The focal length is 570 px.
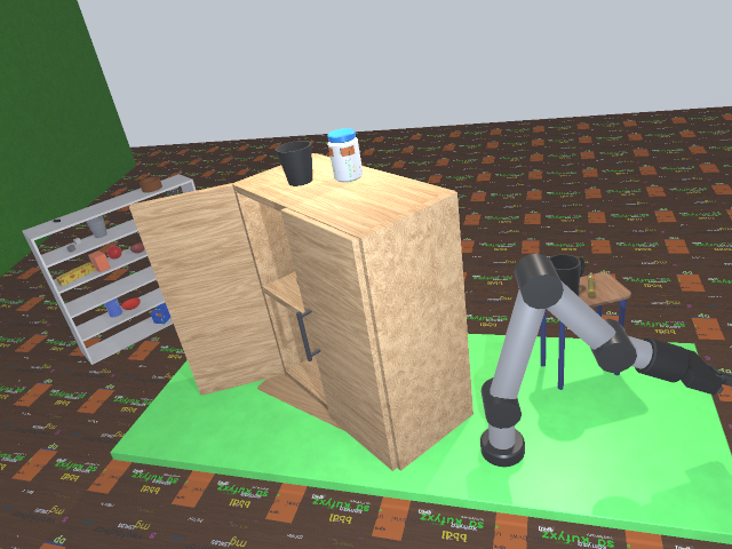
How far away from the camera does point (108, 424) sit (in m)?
2.483

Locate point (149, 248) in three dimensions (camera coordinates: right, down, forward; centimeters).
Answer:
(-51.8, -6.1, 135.6)

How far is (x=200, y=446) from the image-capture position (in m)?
1.411

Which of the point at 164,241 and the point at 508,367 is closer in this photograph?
the point at 508,367

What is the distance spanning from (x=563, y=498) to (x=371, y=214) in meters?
0.683

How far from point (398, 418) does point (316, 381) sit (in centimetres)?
40.1

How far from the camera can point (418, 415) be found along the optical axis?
48.43 inches

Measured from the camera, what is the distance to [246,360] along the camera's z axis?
1.558 meters

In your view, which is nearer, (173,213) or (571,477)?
(571,477)

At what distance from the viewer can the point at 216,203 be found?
4.391 ft

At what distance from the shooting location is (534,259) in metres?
1.039

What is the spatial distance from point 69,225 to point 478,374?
209.7cm

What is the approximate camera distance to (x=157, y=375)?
2745mm

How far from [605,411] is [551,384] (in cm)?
14.2

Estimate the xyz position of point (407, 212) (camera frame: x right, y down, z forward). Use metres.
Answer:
(0.077, -0.114, 1.041)

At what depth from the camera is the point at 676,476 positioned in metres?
1.140

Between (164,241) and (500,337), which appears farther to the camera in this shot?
(500,337)
